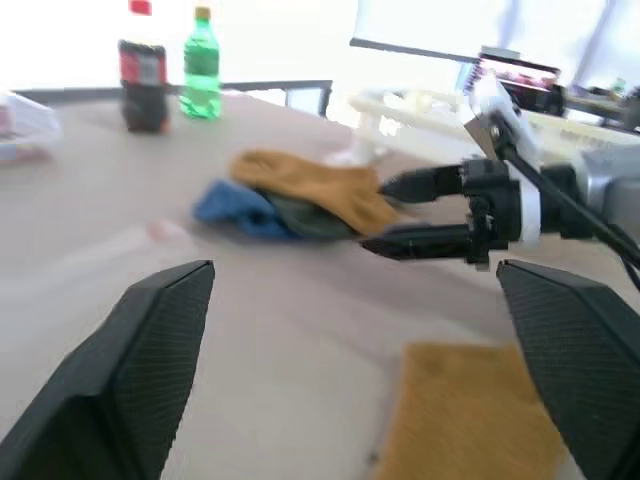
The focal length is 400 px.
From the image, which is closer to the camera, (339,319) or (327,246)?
(339,319)

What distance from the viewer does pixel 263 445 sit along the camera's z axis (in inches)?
6.82

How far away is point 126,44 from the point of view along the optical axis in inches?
18.11

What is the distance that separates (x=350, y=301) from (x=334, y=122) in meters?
0.54

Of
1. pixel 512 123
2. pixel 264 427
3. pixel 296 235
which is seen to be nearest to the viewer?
pixel 264 427

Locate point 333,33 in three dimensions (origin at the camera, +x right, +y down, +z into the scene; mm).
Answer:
(50, -713, 1343)

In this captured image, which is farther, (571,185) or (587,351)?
(571,185)

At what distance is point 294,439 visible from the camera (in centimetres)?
17.8

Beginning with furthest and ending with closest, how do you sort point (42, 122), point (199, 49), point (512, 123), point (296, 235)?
point (199, 49)
point (42, 122)
point (296, 235)
point (512, 123)

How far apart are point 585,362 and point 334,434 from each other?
14.0 centimetres

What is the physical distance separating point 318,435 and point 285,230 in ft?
0.60

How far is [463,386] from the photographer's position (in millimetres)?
205

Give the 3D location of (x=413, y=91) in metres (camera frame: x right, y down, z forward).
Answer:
(0.148, -0.236, 0.618)

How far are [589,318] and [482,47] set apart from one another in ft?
5.84

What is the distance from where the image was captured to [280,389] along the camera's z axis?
20.1 cm

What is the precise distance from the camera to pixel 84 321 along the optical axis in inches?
8.63

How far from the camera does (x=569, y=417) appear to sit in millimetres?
73

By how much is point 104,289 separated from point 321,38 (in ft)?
4.19

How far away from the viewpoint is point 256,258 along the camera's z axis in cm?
30.5

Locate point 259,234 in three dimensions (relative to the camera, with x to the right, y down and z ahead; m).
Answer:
(-0.048, -0.006, 0.324)

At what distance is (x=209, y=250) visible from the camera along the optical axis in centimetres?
30.4

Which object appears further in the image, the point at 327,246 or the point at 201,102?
the point at 201,102

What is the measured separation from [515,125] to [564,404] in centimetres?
20.4
